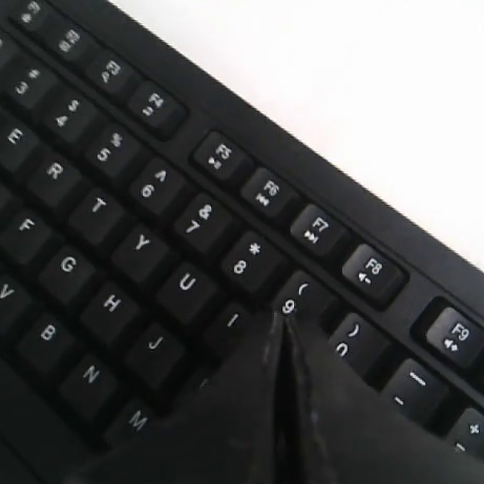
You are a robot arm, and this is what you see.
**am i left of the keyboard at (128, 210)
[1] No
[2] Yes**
[1] No

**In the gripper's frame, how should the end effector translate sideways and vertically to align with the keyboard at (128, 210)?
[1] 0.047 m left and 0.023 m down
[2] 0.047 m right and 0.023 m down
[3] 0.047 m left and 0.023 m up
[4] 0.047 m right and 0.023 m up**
[3] 0.047 m left and 0.023 m up

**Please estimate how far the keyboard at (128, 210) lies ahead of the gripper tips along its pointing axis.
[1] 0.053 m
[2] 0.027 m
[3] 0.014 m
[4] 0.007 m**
[1] 0.053 m

